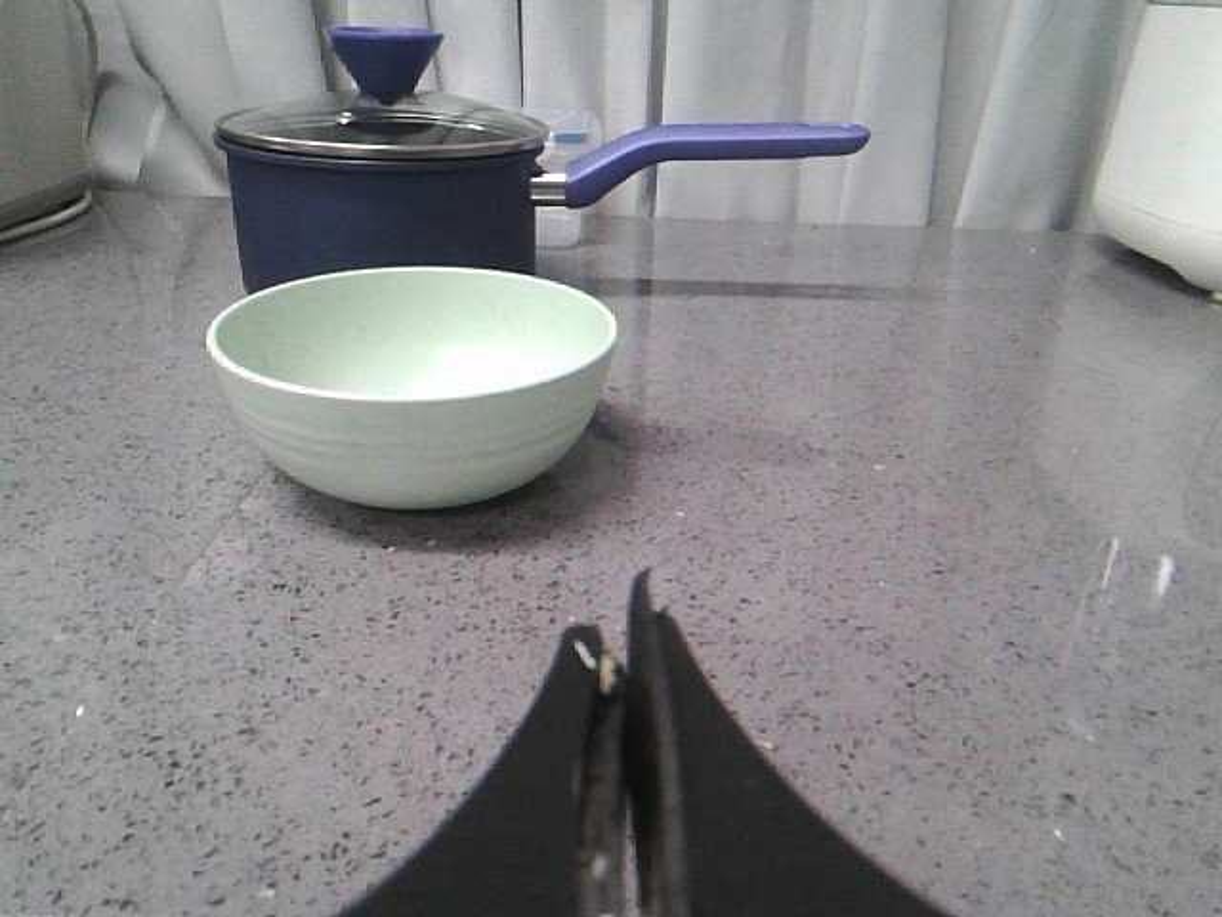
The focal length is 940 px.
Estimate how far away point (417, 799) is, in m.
0.205
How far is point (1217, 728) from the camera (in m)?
0.233
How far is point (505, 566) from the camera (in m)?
0.289
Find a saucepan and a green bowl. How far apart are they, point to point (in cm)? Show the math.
Saucepan: pixel (380, 193), depth ≈ 43.4 cm
Green bowl: pixel (413, 381), depth ≈ 38.1 cm
Gap in the image plane ≈ 9.3 cm
Depth gap = 43.4 - 38.1 = 5.3 cm
Distance = √(gap in the image plane² + depth gap²) = √(9.3² + 5.3²) = 10.7 cm
